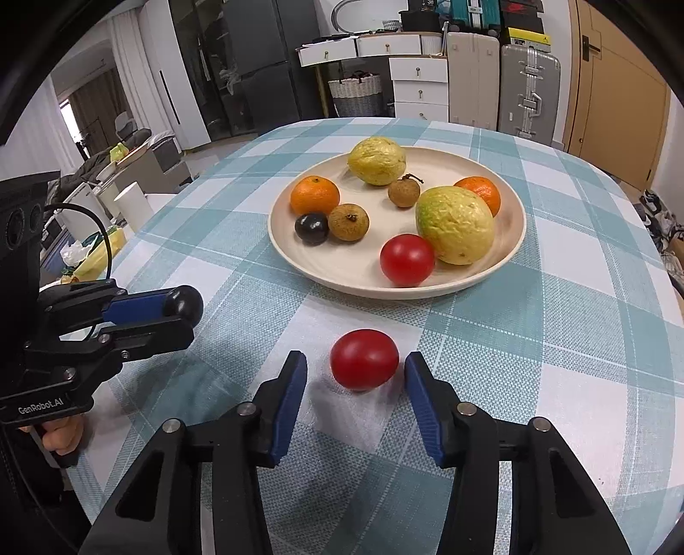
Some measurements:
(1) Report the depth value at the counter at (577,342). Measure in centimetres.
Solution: 12.6
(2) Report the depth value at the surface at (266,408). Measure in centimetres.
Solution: 7.8
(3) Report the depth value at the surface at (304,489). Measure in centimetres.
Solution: 10.3
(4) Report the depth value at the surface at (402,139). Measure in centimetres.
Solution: 35.5
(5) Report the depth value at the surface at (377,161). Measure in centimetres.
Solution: 21.9
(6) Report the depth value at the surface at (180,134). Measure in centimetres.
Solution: 242.9
